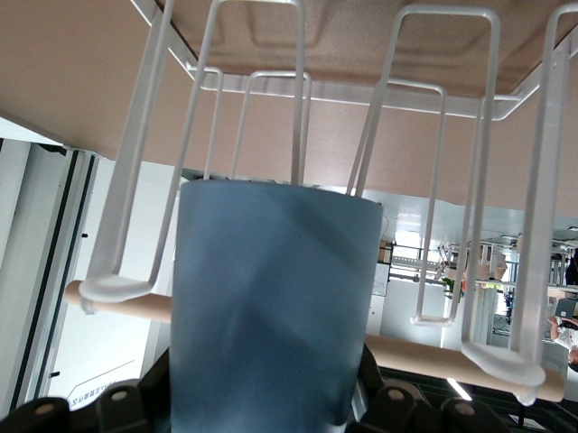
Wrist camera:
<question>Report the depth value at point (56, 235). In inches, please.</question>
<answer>24.9 inches</answer>
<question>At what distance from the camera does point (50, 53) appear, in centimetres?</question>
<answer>27.6 centimetres</answer>
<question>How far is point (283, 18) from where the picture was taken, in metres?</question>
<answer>0.192 metres</answer>
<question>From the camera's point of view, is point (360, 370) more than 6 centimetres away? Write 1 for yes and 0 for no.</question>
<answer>1</answer>
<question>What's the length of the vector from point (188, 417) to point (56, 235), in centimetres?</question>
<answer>66.7 centimetres</answer>
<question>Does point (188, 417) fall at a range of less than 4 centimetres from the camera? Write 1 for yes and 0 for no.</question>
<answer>0</answer>
